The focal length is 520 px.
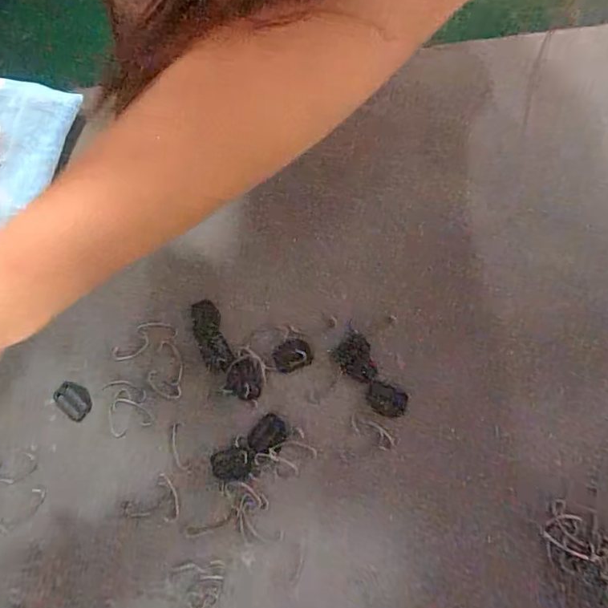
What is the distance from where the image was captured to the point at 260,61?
0.191 m

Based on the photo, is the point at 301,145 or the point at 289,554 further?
the point at 289,554

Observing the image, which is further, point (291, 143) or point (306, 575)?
point (306, 575)

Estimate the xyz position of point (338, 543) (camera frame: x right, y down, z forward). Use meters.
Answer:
(0.023, 0.179, 0.438)

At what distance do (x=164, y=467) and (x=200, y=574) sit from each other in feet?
0.265

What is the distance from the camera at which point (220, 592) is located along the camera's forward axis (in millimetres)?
422

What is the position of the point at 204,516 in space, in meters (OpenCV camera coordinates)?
(-0.080, 0.163, 0.430)

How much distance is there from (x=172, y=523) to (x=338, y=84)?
36.5 centimetres

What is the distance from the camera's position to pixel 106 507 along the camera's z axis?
17.03 inches

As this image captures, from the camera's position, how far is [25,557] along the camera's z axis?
42.1 centimetres

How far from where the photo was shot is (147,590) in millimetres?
423

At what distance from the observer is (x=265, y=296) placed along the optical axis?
1.514ft

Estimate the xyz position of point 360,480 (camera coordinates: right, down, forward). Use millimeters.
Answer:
(42, 136, 448)

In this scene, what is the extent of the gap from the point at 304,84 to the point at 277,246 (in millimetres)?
268

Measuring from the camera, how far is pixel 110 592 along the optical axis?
16.68 inches

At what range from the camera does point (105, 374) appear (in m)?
0.443

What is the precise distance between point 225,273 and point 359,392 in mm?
152

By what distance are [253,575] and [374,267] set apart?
26.1 centimetres

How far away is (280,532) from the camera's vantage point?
0.435 m

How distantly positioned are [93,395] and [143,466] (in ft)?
0.237
